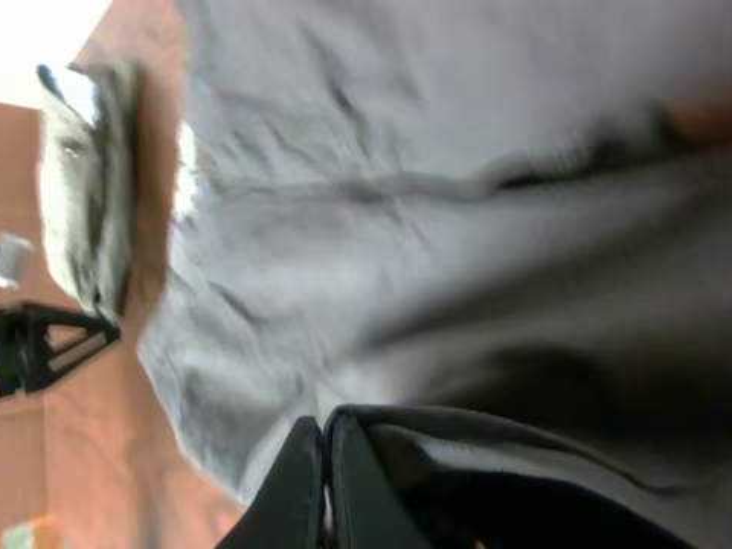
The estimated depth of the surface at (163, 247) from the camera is 0.470 m.
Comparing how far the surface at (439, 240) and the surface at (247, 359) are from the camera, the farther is the surface at (247, 359).
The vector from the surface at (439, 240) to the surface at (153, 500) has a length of 0.459 m.
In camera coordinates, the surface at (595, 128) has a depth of 0.185 m.
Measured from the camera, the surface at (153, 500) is 0.508 m away.
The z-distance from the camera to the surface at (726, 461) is 0.158 m.
